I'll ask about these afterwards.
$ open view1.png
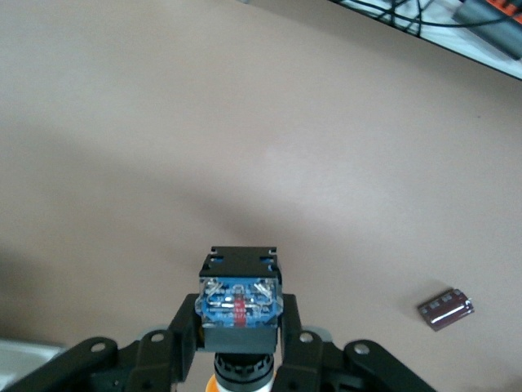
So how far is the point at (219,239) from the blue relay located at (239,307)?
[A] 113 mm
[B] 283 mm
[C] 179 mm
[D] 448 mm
B
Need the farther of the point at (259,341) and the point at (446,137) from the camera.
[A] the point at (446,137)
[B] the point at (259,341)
A
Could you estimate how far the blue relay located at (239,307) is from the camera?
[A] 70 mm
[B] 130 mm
B
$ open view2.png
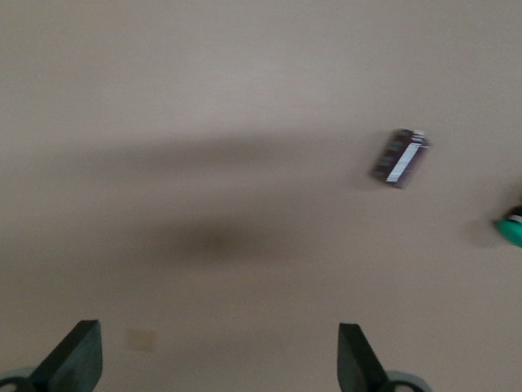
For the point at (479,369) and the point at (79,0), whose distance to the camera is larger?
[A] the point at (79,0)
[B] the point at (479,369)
B
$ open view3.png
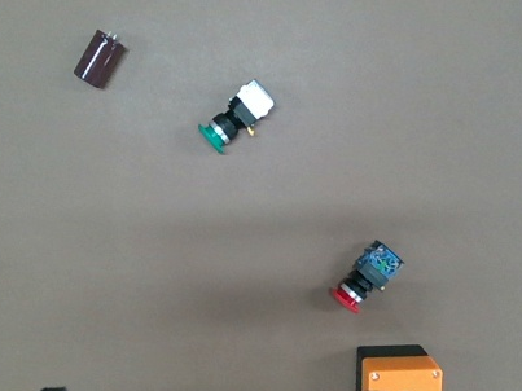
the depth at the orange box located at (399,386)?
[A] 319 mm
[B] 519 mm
B
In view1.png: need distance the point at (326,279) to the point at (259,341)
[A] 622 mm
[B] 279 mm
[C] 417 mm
B
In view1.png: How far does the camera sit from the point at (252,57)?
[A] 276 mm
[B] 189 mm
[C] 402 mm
C
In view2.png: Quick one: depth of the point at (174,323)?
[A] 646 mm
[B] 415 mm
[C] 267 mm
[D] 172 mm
B
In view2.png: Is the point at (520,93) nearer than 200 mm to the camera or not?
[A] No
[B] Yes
A
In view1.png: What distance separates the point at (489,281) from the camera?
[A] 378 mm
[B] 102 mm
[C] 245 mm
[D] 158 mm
A
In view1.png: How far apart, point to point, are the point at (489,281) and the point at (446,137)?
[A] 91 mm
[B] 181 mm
B
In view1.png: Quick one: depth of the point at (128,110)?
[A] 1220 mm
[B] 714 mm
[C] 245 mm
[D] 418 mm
D
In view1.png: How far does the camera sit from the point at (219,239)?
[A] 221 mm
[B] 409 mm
B
